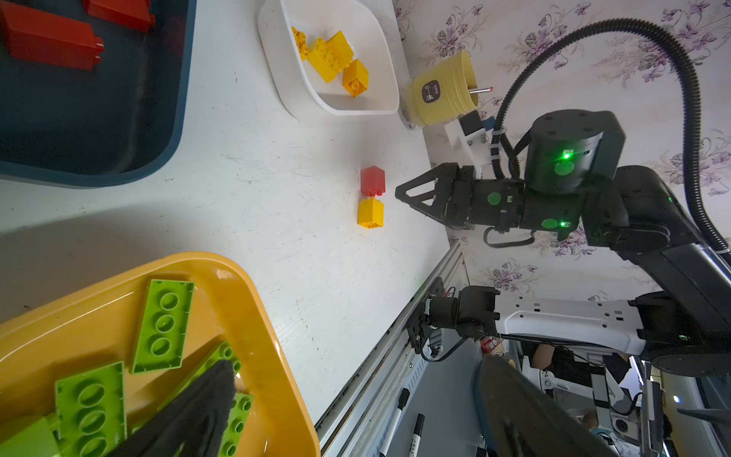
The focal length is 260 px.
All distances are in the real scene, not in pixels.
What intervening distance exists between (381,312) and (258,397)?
0.795ft

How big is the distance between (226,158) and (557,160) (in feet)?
1.087

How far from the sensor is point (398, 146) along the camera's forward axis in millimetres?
586

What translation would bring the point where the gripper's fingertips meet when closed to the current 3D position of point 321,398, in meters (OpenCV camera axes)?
(-0.050, 0.159, 0.238)

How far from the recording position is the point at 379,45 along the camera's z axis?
1.519 feet

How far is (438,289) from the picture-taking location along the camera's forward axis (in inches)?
25.12

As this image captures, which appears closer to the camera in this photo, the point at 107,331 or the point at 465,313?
the point at 107,331

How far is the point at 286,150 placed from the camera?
338 mm

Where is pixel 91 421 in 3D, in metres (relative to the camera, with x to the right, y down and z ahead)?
(-0.178, 0.121, 0.169)

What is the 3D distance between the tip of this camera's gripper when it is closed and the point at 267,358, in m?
0.172

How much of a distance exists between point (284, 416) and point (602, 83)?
823mm

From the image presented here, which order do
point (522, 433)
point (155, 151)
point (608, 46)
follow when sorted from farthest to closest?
1. point (608, 46)
2. point (155, 151)
3. point (522, 433)

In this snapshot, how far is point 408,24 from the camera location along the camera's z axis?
0.734 m

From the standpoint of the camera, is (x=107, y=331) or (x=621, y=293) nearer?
(x=107, y=331)

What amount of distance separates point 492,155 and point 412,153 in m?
0.349

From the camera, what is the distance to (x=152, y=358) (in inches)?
7.81

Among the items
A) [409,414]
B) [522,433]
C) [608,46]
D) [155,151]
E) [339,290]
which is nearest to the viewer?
[522,433]

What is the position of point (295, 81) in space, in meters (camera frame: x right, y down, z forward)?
(-0.077, -0.159, 0.304)

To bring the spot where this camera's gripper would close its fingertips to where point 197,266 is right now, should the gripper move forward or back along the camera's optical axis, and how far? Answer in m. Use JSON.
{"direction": "forward", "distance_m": 0.106}

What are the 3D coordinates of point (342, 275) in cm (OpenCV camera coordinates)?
(-2.7, 7.1, 39.1)

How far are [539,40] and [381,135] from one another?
441mm

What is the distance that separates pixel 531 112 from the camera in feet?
2.115

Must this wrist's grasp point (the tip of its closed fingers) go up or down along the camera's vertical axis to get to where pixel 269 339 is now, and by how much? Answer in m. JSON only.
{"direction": "down", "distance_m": 0.040}

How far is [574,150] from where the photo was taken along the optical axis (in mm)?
230

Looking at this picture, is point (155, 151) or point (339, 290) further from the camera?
point (339, 290)

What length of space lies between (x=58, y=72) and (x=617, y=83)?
870 millimetres

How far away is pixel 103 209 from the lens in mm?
196
